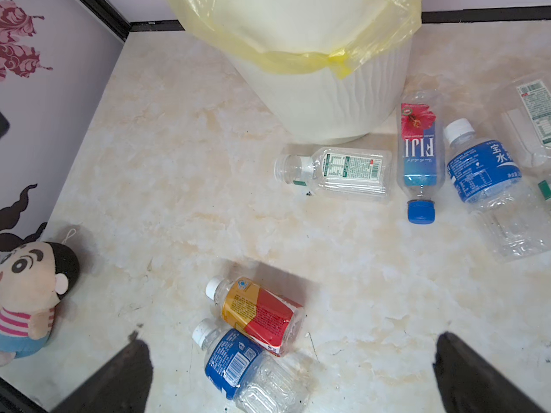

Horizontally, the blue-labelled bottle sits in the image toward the right.
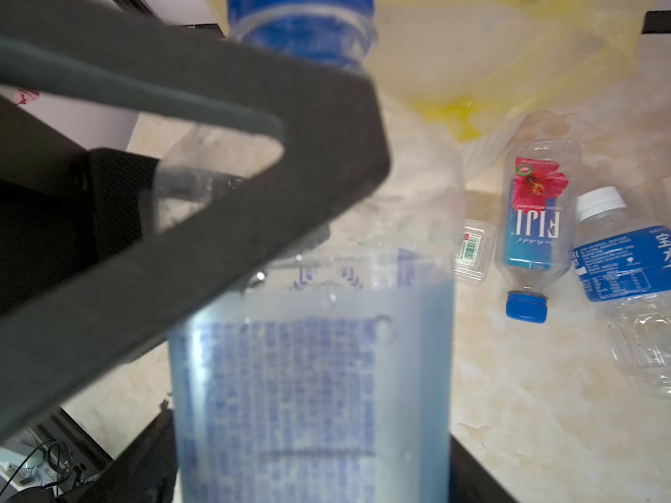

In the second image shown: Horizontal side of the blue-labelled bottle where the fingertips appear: left
